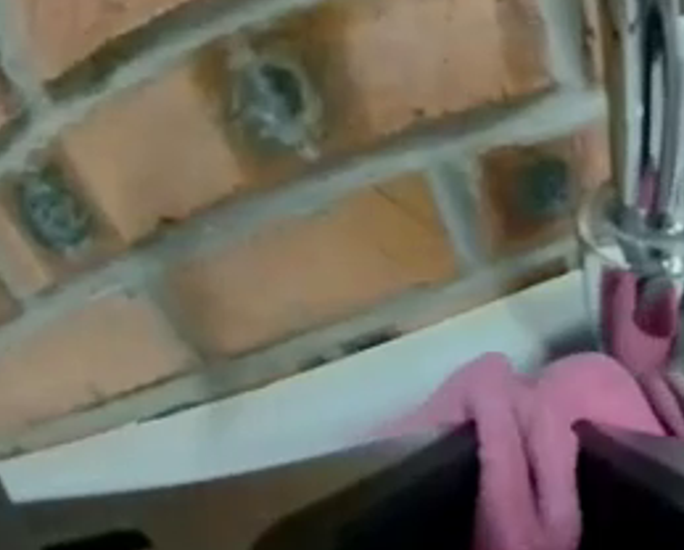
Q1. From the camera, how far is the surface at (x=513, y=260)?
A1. ~15.5 cm.

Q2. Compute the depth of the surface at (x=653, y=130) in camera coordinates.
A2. ~5.4 cm.

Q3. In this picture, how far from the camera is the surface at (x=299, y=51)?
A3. ~11.7 cm.

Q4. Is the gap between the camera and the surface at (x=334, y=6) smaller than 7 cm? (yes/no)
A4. No.

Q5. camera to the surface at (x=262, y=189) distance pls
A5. ~14.5 cm.

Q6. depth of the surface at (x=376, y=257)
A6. ~15.8 cm.

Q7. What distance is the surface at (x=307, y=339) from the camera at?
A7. ~18.4 cm.

